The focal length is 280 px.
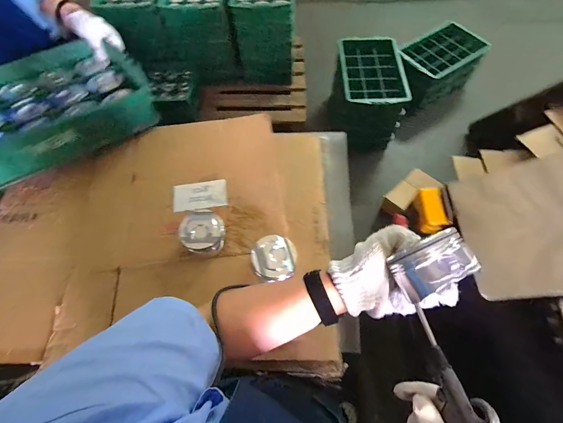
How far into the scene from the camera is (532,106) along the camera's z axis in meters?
1.338

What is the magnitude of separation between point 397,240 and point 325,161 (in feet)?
1.270

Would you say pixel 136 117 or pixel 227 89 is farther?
pixel 227 89

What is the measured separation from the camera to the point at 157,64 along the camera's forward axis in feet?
5.229

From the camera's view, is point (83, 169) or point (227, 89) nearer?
point (83, 169)

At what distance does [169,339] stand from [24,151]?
65.6 cm

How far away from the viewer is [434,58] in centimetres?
166.3

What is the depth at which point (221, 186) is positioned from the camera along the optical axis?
2.160 ft

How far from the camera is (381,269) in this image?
33.1 cm

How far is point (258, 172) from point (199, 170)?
167mm

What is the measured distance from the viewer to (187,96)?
5.316 ft

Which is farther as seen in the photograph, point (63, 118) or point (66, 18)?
point (66, 18)

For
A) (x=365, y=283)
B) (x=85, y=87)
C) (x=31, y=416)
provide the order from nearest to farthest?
1. (x=31, y=416)
2. (x=365, y=283)
3. (x=85, y=87)

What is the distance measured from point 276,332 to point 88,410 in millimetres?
212

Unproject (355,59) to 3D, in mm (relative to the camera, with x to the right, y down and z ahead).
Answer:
(406, -830, 1552)

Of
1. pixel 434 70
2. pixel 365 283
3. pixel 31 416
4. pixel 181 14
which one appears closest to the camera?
pixel 31 416

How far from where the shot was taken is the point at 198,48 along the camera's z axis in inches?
60.67

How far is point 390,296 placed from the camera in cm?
33.8

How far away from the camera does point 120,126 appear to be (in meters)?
0.724

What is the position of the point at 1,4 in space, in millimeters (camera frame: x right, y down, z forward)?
(-674, -499, 681)

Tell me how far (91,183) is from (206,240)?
1.154ft

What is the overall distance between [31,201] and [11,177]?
0.225 ft

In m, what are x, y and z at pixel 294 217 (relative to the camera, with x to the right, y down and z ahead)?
(0.029, 0.015, 0.652)
